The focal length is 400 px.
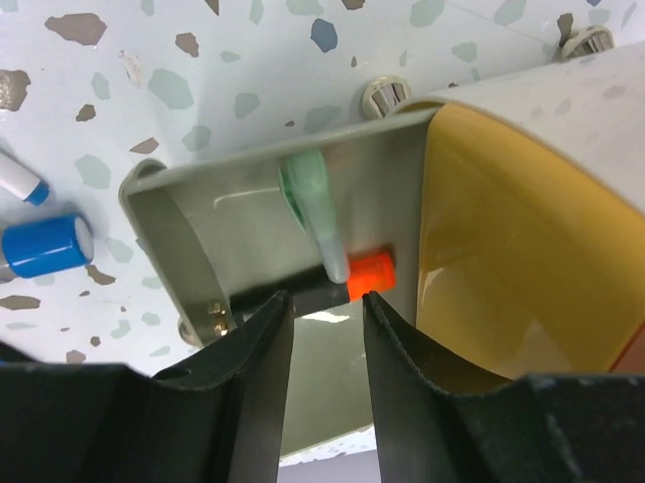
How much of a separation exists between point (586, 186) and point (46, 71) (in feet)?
0.659

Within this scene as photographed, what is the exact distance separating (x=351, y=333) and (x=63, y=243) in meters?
0.187

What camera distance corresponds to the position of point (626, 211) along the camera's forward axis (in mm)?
74

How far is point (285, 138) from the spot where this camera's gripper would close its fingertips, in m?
0.105

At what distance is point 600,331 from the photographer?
82mm

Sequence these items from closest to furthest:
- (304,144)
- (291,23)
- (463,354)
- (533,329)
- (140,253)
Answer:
(533,329), (304,144), (463,354), (291,23), (140,253)

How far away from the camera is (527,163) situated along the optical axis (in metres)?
0.092

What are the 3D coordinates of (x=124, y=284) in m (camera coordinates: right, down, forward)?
(-0.128, 0.023, 0.245)

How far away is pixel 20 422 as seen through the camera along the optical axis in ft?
0.100

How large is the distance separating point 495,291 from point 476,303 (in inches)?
0.58

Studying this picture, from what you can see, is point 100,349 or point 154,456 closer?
point 154,456

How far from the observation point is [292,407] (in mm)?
266

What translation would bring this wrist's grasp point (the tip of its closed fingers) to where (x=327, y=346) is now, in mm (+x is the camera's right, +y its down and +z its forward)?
(-1, 53, 136)

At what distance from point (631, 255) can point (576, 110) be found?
5.3cm

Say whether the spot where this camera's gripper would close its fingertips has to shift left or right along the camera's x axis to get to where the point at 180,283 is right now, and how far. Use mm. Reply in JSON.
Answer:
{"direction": "left", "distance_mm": 56}

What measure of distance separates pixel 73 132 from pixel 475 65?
8.34 inches

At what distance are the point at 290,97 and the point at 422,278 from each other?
0.373 ft

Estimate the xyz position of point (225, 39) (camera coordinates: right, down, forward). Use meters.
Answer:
(-0.048, -0.094, 0.178)

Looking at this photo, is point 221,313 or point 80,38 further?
point 221,313

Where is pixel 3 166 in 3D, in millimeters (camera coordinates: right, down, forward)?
(-148, -37, 177)

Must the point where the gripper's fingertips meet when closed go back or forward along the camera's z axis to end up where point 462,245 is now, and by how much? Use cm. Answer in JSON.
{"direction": "back", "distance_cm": 2.2}

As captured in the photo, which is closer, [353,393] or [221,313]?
[221,313]

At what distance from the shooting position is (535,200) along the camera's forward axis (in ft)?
0.295

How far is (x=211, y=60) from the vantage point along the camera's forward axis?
0.181 metres

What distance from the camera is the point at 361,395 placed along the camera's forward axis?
270mm

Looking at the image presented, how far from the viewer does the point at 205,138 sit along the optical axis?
20.3cm

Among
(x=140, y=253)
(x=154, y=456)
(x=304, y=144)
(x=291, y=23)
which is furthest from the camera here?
(x=140, y=253)
